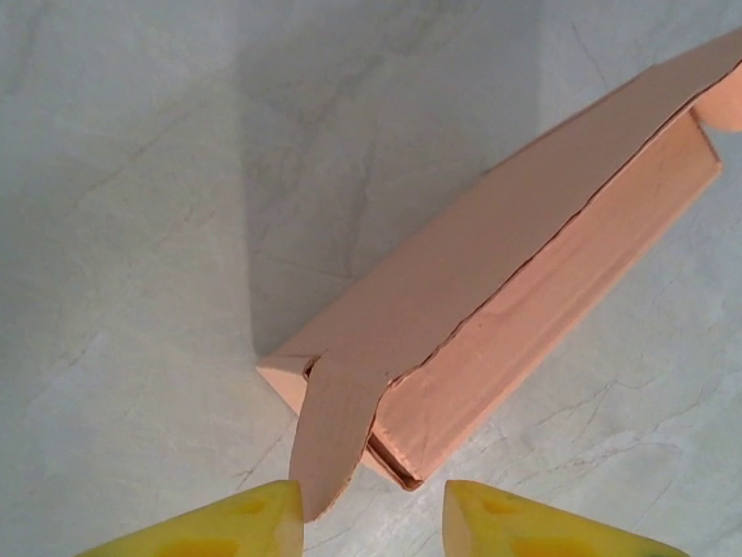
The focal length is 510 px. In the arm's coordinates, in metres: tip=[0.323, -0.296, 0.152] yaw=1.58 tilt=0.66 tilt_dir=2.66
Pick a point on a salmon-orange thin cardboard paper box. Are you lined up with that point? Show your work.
Salmon-orange thin cardboard paper box: at (412, 401)
Going straight down, the gripper lands at: (265, 435)
Offset right in the image ~ 0.020 m
Offset up in the image ~ 0.018 m
Image right, in the arm's axes = (cos(yaw), sin(yaw)) = (cos(1.58), sin(1.58)) = (-0.009, 1.000)
Image up, in the arm's axes = (-sin(yaw), cos(yaw)) = (-1.000, -0.009)
Move = offset right * image right + offset up * image up = 0.020 * (-0.009, 1.000) + 0.018 * (-1.000, -0.009) = (-0.018, 0.020) m
Goal = tip + move = (0.323, -0.296) + (-0.018, 0.020) = (0.305, -0.276) m
Distance to move = sqrt((-0.018)**2 + 0.020**2) = 0.027 m
Lined up (within 0.02 m)? 0.027 >= 0.02, so no
